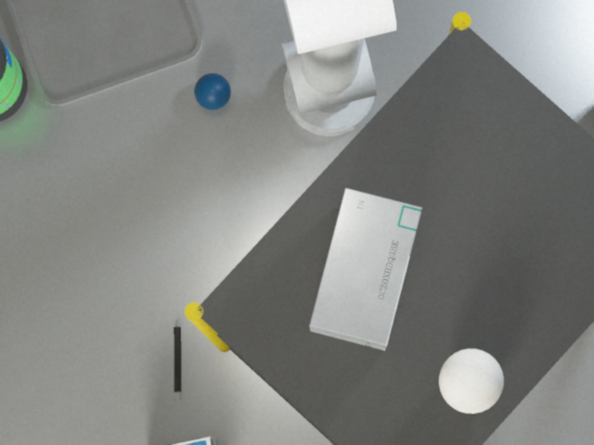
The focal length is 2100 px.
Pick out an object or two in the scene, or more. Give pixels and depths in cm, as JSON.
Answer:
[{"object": "box", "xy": [365, 269], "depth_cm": 181.2}]

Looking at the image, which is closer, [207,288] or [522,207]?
[522,207]

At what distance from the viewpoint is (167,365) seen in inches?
94.98

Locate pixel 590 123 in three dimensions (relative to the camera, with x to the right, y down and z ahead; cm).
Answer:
(34.1, -11.5, 243.6)

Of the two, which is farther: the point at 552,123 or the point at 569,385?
the point at 569,385

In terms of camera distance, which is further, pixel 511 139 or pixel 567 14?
pixel 567 14

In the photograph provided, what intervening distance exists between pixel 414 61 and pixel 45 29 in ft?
1.42

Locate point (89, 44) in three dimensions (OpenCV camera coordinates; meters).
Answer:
(-0.242, -0.209, 2.454)

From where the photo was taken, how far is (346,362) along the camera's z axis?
1880mm

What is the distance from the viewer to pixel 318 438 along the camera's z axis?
240.0cm

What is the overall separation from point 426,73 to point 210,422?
652 millimetres

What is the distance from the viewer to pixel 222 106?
7.943 feet

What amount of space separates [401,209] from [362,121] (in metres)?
0.62

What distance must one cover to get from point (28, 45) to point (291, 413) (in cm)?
52.8

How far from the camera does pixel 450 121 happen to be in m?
1.90

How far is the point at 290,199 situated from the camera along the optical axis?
243.2 centimetres

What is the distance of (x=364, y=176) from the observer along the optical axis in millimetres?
1899

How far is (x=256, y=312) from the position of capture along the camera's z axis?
188.7cm
